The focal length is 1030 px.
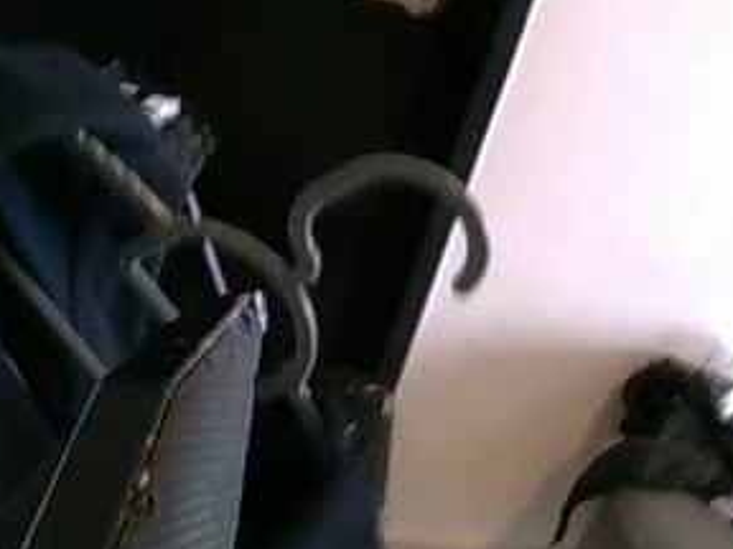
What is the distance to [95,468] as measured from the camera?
3.30 inches

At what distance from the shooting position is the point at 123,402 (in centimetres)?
9.0

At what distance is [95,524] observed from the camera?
0.08 metres

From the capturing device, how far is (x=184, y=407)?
9.3cm

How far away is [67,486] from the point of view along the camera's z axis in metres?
0.08

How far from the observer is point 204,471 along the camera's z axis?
0.09 metres
